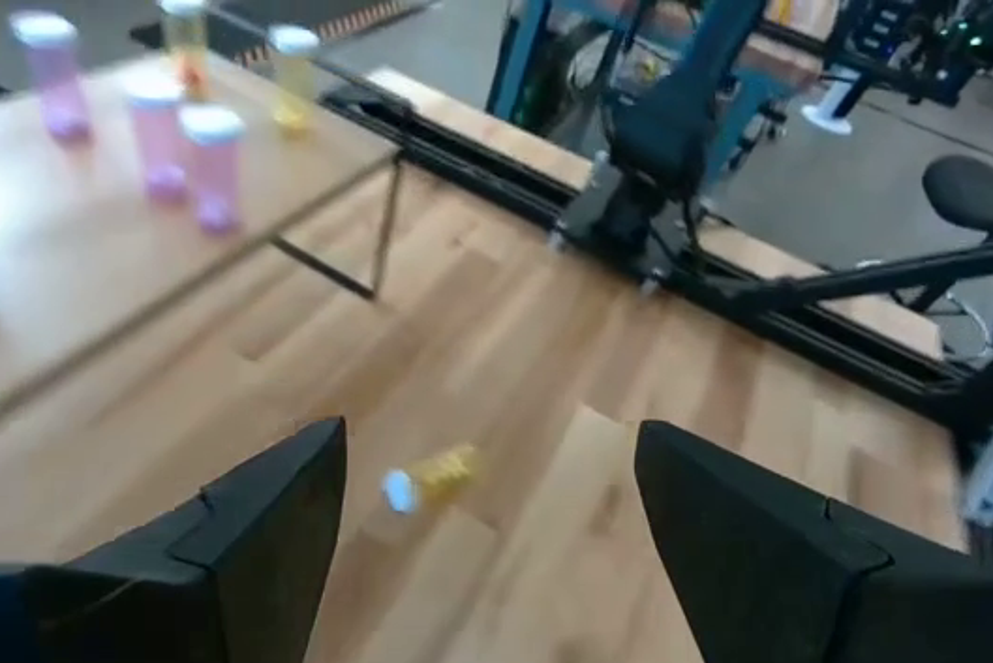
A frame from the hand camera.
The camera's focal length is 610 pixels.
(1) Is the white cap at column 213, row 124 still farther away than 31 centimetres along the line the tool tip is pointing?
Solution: nope
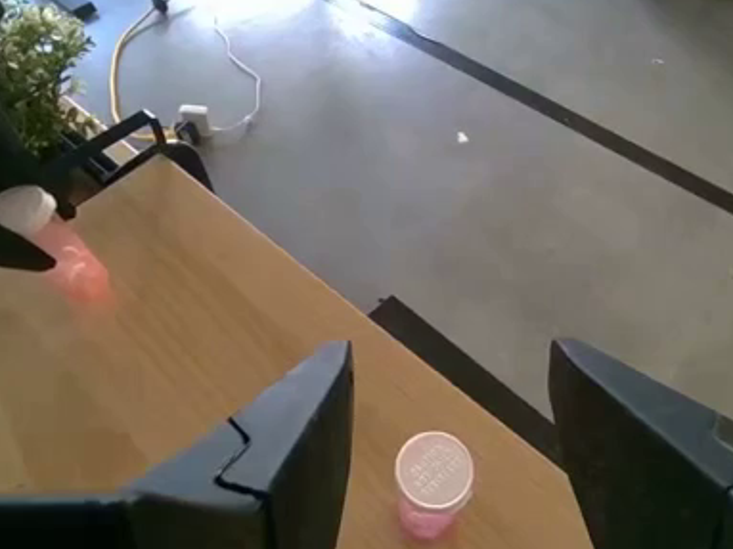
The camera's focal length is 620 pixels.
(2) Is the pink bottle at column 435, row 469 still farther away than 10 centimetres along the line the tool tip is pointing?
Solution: nope
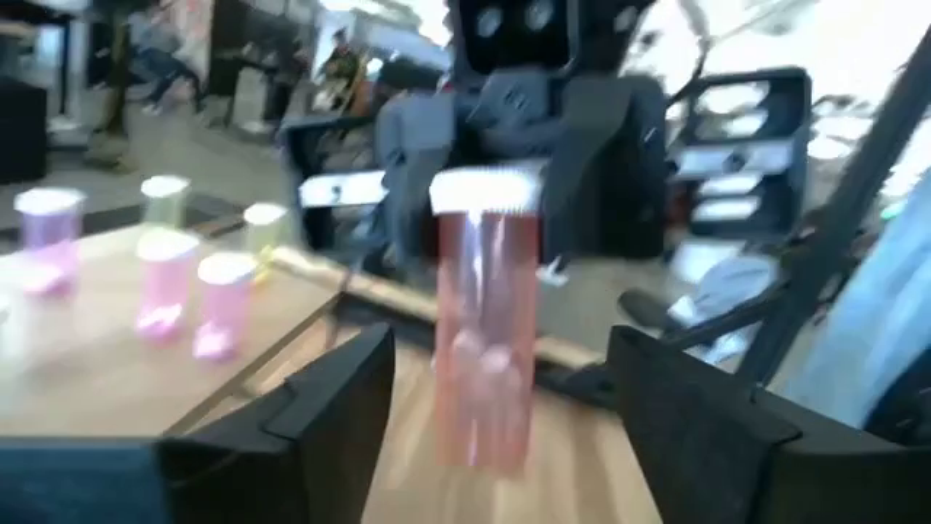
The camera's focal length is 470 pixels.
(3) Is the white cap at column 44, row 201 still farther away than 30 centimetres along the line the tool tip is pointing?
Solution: nope
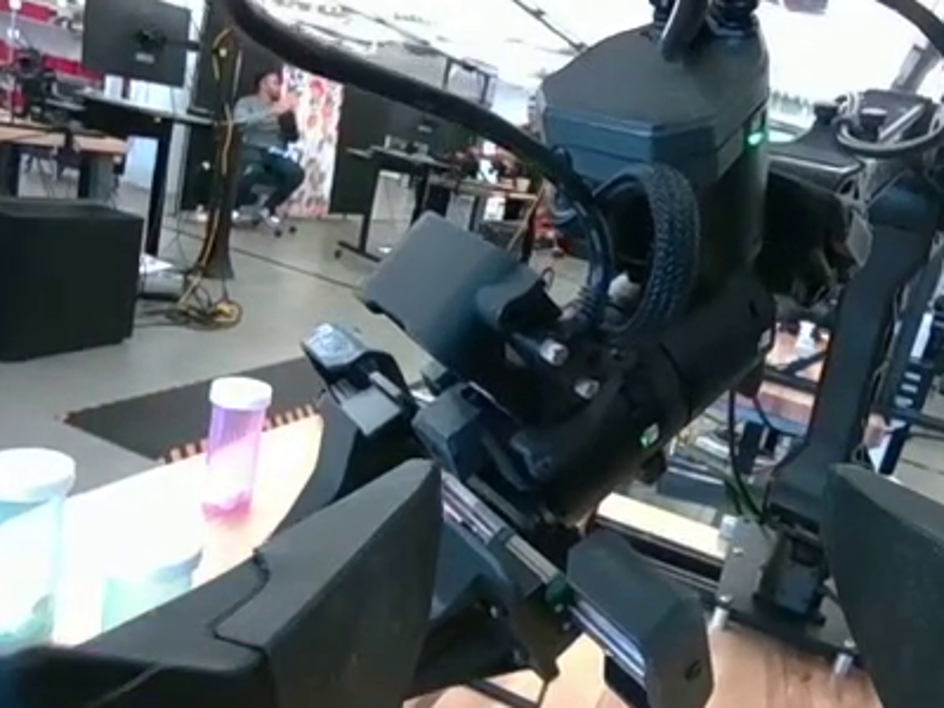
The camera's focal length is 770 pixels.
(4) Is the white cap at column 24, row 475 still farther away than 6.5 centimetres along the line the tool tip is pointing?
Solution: yep
